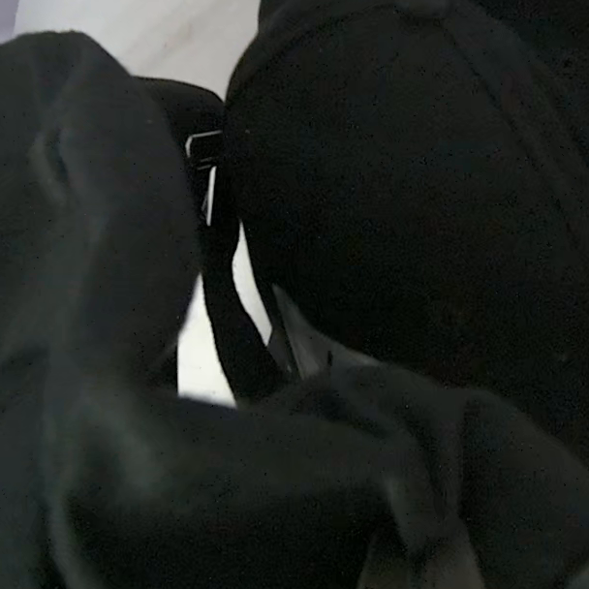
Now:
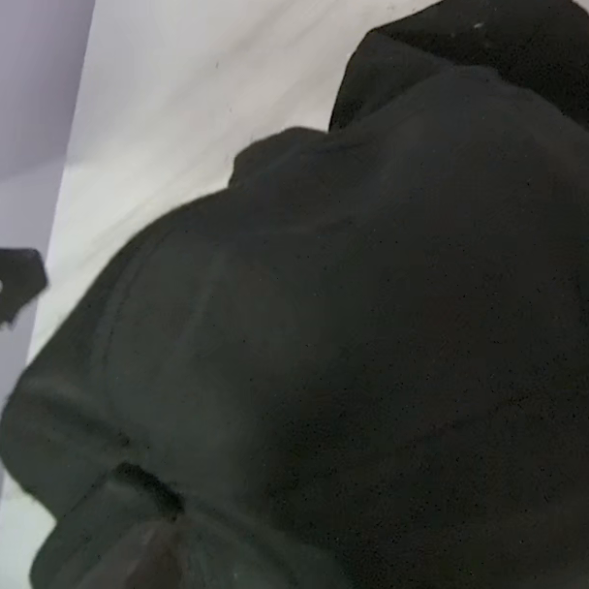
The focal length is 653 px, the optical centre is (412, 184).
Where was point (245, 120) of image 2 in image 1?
[187, 3]
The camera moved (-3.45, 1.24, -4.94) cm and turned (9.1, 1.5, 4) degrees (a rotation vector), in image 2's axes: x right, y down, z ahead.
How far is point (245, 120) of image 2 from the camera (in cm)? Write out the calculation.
Match in image 1: (187, 3)
Lens distortion: small, but non-square pixels can throw off triangulation
Depth by eye ≈ 43.4 cm
